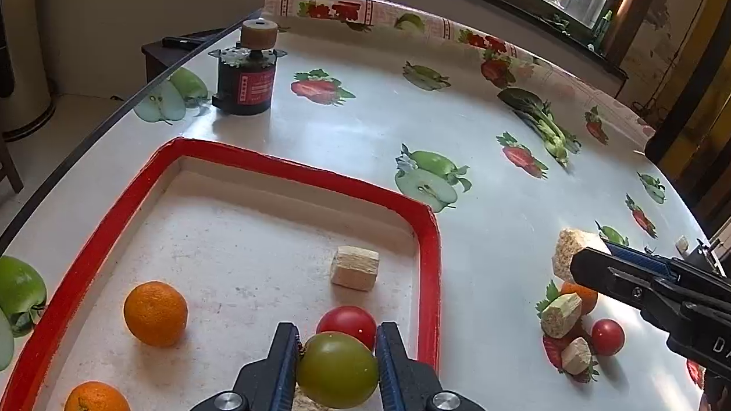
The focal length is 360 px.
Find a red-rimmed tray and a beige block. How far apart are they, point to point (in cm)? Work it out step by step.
Red-rimmed tray: at (84, 264), depth ≈ 17.0 cm
Beige block: at (355, 267), depth ≈ 21.4 cm
Difference in the image plane ≈ 15.7 cm
Depth difference = 21.4 - 17.0 = 4.4 cm
Total distance = √(difference in the image plane² + depth difference²) = √(15.7² + 4.4²) = 16.3 cm
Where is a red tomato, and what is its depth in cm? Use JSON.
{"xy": [607, 335], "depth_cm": 22.8}
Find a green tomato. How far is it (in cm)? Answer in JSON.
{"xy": [339, 372], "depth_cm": 10.7}
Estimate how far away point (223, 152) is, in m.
0.250
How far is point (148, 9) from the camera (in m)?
1.164
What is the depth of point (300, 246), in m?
0.243
